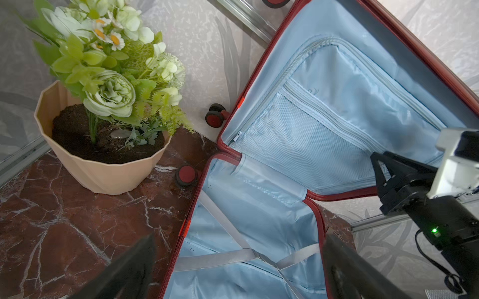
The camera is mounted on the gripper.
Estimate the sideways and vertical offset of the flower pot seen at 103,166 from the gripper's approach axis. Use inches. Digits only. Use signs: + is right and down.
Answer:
[-8.0, 1.9]
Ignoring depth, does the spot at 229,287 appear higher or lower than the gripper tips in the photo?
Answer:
lower
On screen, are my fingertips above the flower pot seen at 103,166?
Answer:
no
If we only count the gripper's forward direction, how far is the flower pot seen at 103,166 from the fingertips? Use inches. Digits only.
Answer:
6.0
